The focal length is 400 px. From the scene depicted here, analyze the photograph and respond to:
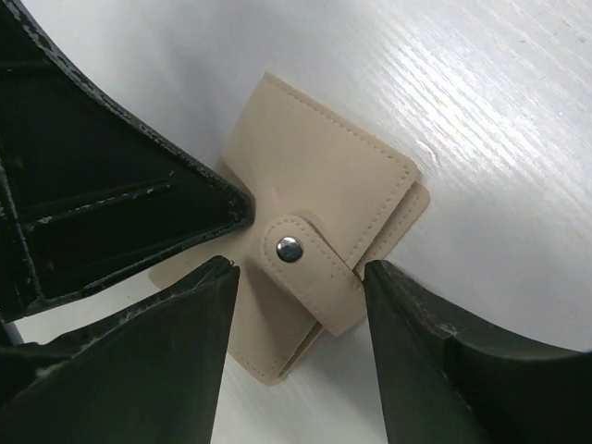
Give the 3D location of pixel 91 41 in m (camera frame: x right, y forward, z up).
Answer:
(-0.110, 0.215, 0.097)

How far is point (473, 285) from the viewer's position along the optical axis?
13.9 centimetres

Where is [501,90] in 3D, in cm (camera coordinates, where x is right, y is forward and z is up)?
(7.0, 13.3, 4.5)

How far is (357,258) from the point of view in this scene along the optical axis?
0.490ft

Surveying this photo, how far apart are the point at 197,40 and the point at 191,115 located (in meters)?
0.035

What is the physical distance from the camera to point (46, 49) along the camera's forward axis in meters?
0.100

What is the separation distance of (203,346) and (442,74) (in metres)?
0.120

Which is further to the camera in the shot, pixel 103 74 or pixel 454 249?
pixel 103 74

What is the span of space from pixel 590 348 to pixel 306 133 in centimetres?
12.3

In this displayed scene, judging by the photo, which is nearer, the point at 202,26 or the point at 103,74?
the point at 202,26

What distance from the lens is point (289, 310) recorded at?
6.44 inches

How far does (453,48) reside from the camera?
0.455ft

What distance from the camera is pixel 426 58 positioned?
0.468 feet

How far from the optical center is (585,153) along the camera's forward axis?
12.3 centimetres

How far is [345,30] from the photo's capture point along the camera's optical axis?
0.155 meters

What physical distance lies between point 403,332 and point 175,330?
54mm

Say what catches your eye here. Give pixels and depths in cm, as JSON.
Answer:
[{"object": "card holder", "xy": [324, 176], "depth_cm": 15.6}]

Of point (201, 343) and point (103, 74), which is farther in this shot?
point (103, 74)
